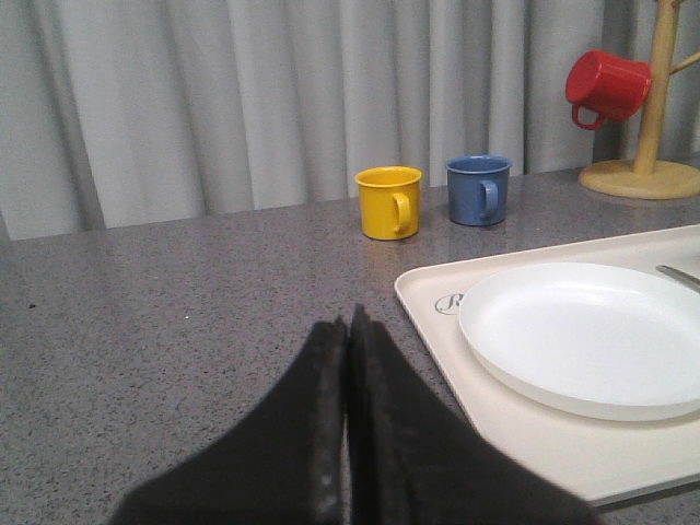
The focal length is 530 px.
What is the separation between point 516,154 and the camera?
2.679 feet

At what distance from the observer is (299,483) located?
61 mm

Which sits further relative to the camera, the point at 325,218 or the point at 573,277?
the point at 325,218

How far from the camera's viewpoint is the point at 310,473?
0.063 meters

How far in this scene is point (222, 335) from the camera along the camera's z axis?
456mm

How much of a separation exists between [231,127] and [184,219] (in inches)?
5.76

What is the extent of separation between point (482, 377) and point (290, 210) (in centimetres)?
45.0

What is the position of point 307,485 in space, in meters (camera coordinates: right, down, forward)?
(-0.005, 0.028, 0.061)

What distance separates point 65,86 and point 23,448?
508 millimetres

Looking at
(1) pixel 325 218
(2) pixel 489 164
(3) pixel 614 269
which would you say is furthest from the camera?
(1) pixel 325 218

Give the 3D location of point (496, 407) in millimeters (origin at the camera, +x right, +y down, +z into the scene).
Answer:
(93, 108, 345)

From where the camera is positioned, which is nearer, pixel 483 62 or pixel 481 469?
pixel 481 469

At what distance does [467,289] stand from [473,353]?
11.5cm

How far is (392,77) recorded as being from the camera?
760mm

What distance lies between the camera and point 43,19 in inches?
26.47

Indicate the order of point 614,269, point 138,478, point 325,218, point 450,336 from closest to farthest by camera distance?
point 138,478 → point 450,336 → point 614,269 → point 325,218

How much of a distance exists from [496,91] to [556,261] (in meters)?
0.380

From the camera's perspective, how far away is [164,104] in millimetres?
703

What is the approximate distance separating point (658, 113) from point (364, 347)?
29.06 inches

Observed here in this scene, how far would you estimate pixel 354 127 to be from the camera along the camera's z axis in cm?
76.0

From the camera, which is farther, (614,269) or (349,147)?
(349,147)

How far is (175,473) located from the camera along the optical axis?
0.062m

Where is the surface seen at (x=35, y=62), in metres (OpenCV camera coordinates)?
(-0.392, -0.218, 0.672)
